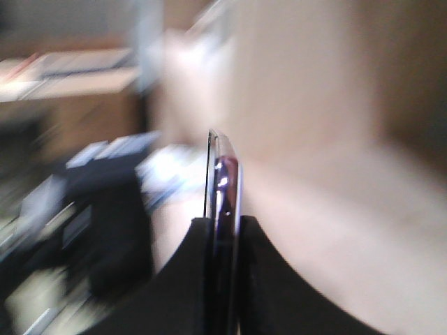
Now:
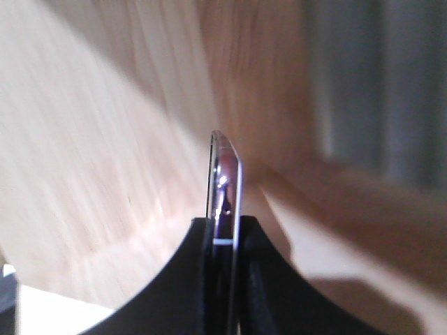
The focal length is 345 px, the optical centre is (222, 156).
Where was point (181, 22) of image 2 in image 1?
[381, 16]
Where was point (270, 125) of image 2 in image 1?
[400, 103]
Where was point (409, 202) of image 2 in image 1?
out of view
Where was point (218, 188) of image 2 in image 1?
moved
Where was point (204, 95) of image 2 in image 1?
[372, 70]
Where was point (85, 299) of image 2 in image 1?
[271, 181]
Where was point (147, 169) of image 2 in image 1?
[317, 111]
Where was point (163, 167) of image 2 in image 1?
[326, 113]
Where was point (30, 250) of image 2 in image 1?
[239, 142]
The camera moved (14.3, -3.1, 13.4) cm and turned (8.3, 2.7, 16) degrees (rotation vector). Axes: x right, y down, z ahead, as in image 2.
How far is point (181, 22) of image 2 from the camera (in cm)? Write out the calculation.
Match in image 1: (381, 16)
Lens distortion: small
With the camera's turn undone = (381, 16) rotated by (-8.3, -2.7, -16) degrees = (319, 40)
Parallax in x = 319 - 181 = 138 px
Pixels from centre = 319 - 222 = 97 px
Depth = (focal length · move right - pixels from centre · move ahead) / parallax = (345 · 14.3 - 97 · 13.4) / 138 = (4933.5 - 1299.8) / 138 = 3633.7 / 138 = 26.3 cm
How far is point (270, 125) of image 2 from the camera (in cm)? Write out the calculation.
Match in image 1: (400, 103)
Lens distortion: small
With the camera's turn undone = (400, 103) rotated by (-8.3, -2.7, -16) degrees = (363, 111)
Parallax in x = 363 - 270 = 93 px
Pixels from centre = 363 - 222 = 141 px
Depth = (focal length · move right - pixels from centre · move ahead) / parallax = (345 · 14.3 - 141 · 13.4) / 93 = (4933.5 - 1889.4) / 93 = 3044.1 / 93 = 32.7 cm
